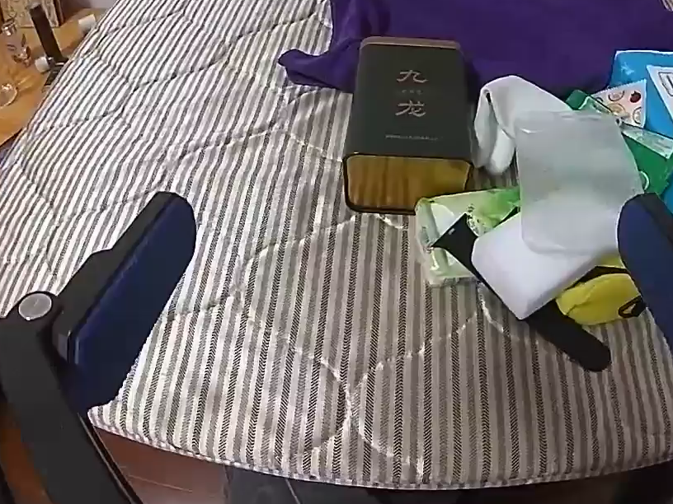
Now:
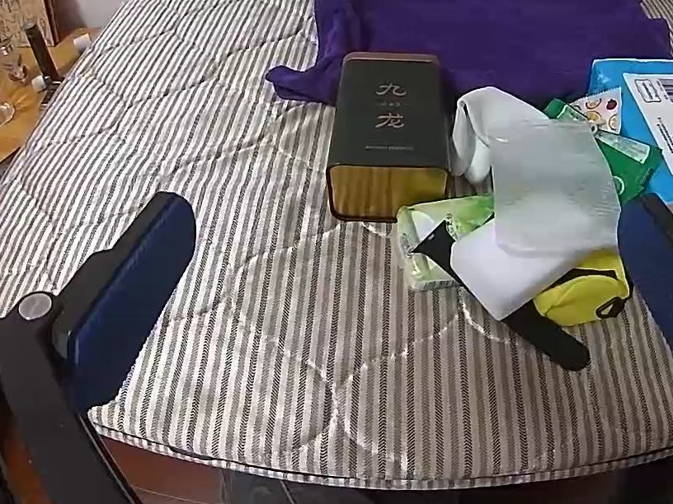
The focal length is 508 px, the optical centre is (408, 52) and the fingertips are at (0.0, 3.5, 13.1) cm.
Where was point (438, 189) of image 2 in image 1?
[459, 181]
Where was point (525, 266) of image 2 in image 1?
[549, 263]
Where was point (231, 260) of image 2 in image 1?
[240, 252]
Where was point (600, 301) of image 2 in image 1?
[623, 300]
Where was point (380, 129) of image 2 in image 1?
[400, 117]
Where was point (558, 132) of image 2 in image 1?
[584, 124]
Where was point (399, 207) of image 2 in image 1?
[417, 199]
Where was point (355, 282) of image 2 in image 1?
[371, 276]
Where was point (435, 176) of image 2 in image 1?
[456, 168]
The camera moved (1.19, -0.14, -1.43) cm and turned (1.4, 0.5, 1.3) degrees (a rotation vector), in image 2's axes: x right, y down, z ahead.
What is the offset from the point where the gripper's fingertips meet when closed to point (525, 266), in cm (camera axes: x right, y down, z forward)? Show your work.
Match in image 1: (549, 263)
Lens distortion: too large to triangulate
Estimated depth ~ 26.1 cm
Right of the camera ~ 6.6 cm
Down from the camera ~ 12.0 cm
Offset = (right, down, depth) - fingertips = (6.6, 12.0, 26.1) - (0.0, 3.5, 13.1) = (6.6, 8.5, 13.0) cm
Is that point where the fingertips would close? no
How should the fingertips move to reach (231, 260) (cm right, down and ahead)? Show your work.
Match in image 1: (240, 252)
Lens distortion: too large to triangulate
Estimated depth ~ 31.4 cm
Right of the camera ~ -12.2 cm
Down from the camera ~ 14.4 cm
Offset = (right, down, depth) - fingertips = (-12.2, 14.4, 31.4) - (0.0, 3.5, 13.1) = (-12.2, 10.9, 18.3) cm
Is that point where the fingertips would close? no
